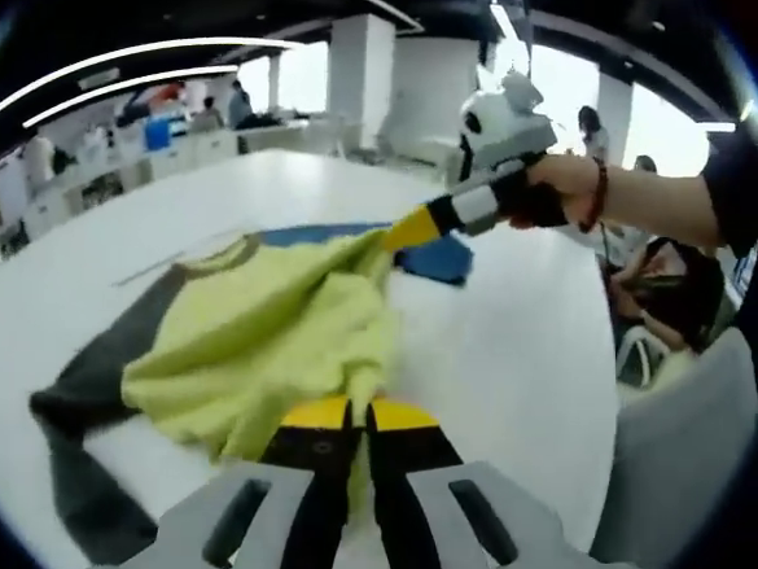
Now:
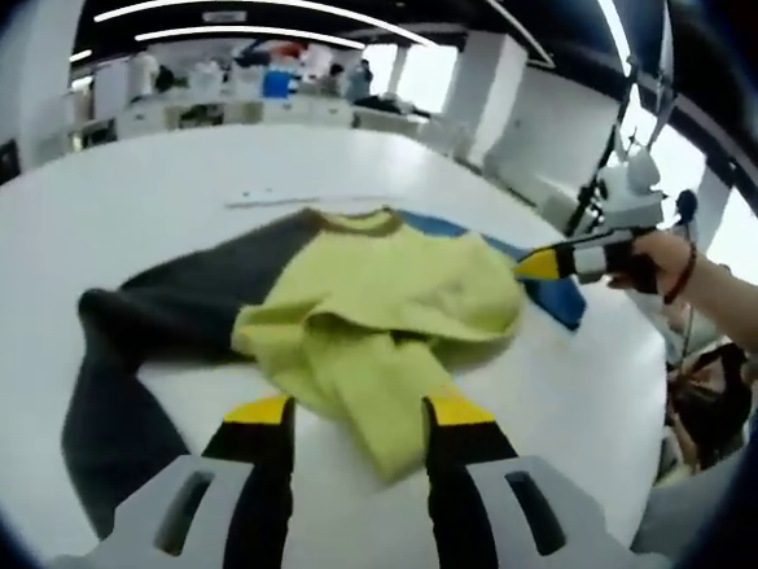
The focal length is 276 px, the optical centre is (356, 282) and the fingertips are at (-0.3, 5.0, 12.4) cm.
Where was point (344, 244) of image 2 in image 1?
[206, 286]
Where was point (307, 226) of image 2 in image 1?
[173, 281]
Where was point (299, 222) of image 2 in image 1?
[166, 280]
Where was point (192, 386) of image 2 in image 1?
[118, 445]
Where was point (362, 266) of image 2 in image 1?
[223, 300]
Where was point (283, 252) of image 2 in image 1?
[156, 312]
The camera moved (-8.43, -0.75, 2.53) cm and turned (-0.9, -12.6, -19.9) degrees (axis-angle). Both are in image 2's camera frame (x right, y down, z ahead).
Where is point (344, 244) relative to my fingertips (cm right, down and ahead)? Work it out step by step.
In image 1: (206, 286)
Lens distortion: too large to triangulate
Depth ≈ 27.7 cm
Right of the camera = (x − centre x) × depth / focal length = (344 − 356) × 27.7 / 276 = -1.2 cm
Down from the camera = (y − centre y) × depth / focal length = (244 − 282) × 27.7 / 276 = -3.8 cm
From the fingertips = (right, down, depth) − fingertips = (-1.2, -3.8, 27.7) − (-0.3, 5.0, 12.4) = (-0.9, -8.8, 15.3) cm
Between the fingers? no
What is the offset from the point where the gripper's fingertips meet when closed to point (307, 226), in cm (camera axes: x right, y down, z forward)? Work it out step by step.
In image 1: (173, 281)
Lens distortion: too large to triangulate
Depth ≈ 28.9 cm
Right of the camera ≈ -5.2 cm
Down from the camera ≈ -6.1 cm
From the fingertips = (right, down, depth) − fingertips = (-5.2, -6.1, 28.9) − (-0.3, 5.0, 12.4) = (-4.9, -11.1, 16.5) cm
Between the fingers? no
